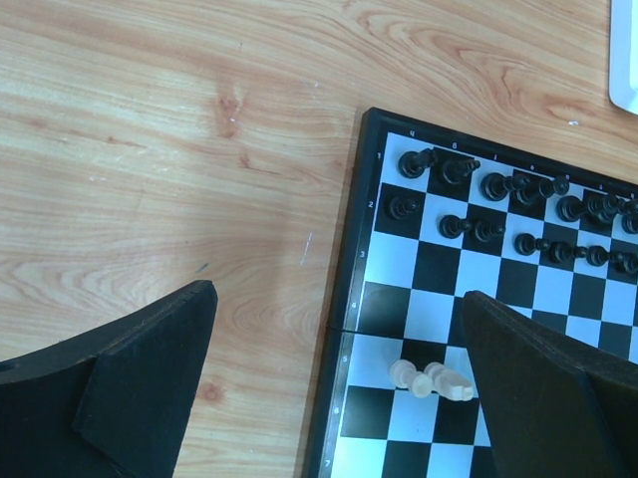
<question>Judging by depth only, is the point at (532, 355) nearer to the viewer than the point at (61, 246)?</question>
<answer>Yes</answer>
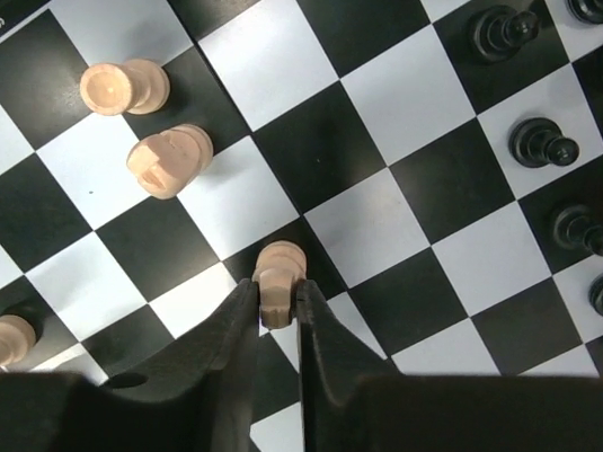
<question>Judging by depth only, is the point at (35, 25) nearer to the viewer than the point at (327, 320)?</question>
<answer>No</answer>
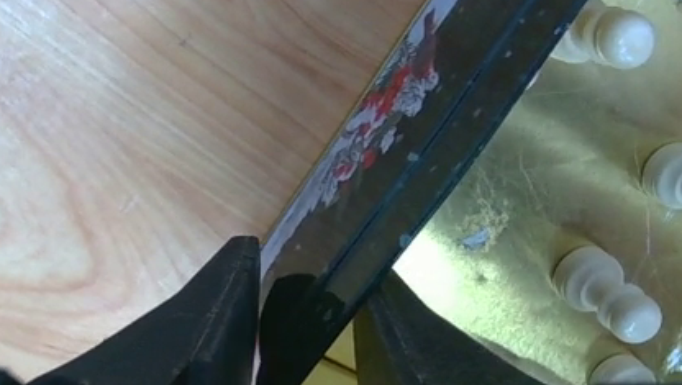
<question>Judging by depth only, is the point at (286, 279) nearer to the viewer than the point at (559, 86)?</question>
<answer>Yes</answer>
